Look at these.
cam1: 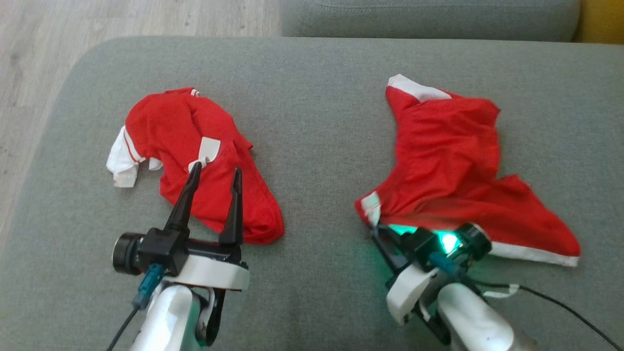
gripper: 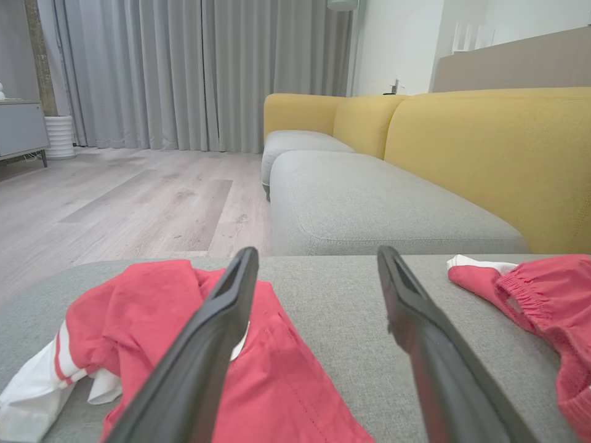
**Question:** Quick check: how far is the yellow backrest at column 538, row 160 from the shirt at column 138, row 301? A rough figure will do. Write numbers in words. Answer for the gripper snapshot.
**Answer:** Thirty-four inches

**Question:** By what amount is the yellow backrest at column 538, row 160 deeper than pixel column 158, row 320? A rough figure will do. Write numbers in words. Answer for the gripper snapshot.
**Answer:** Eighteen inches

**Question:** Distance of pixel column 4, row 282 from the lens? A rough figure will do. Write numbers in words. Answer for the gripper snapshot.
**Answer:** Thirty-nine inches

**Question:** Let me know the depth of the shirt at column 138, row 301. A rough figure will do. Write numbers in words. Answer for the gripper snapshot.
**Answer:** Nine inches

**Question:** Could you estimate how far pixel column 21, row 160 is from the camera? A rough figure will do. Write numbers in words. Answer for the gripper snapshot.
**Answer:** One hundred three inches

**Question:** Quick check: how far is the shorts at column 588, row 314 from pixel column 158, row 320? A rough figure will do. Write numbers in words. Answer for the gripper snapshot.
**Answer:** Fourteen inches

